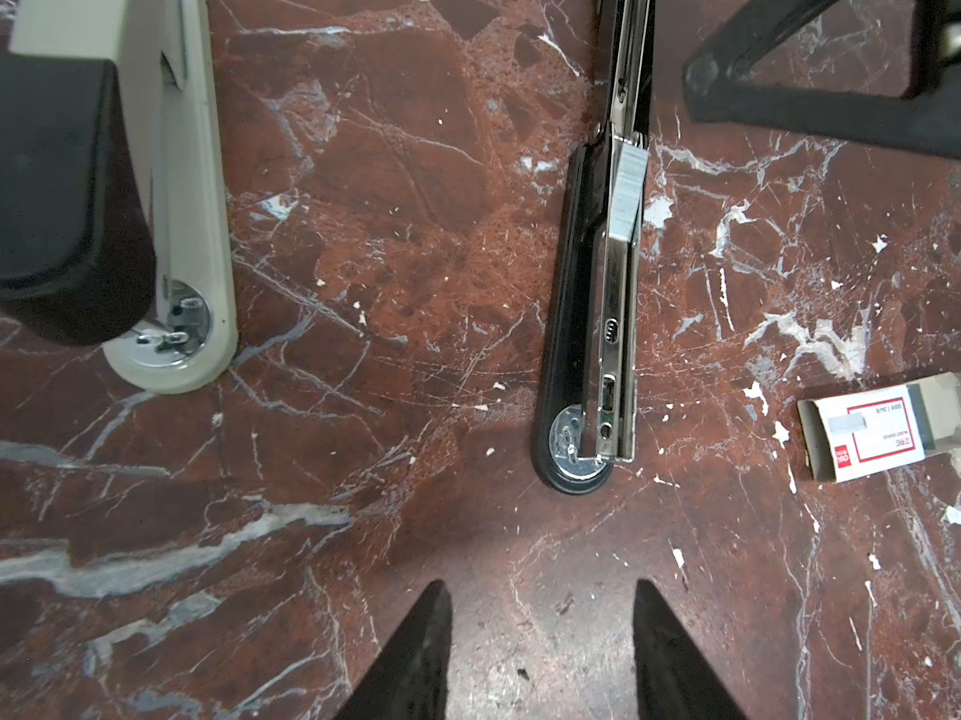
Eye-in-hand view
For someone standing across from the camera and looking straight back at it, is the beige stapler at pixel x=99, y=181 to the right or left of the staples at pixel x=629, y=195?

right

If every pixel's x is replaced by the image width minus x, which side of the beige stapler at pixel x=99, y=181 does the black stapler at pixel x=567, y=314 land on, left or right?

left

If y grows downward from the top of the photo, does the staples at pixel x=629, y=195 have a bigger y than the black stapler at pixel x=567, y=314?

no

